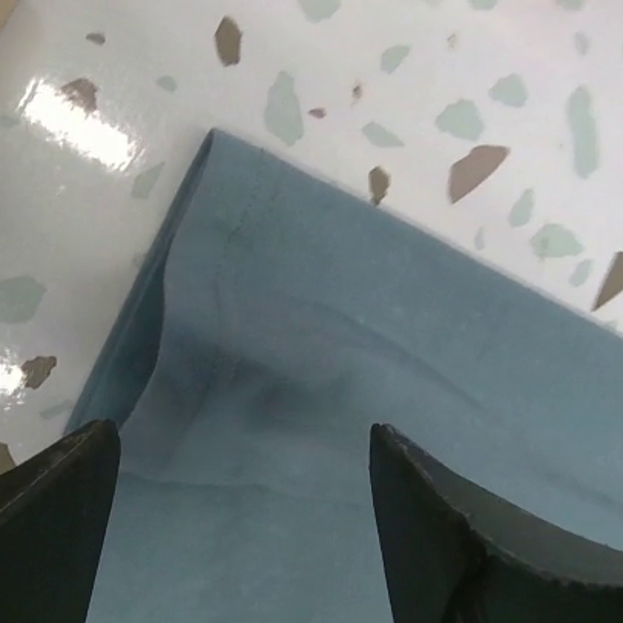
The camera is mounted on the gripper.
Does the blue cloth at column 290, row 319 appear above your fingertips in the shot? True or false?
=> true
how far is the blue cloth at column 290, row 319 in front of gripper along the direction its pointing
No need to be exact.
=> about 2 in
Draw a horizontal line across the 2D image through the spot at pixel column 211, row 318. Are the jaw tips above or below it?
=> below
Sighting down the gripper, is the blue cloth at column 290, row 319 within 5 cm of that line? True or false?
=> true
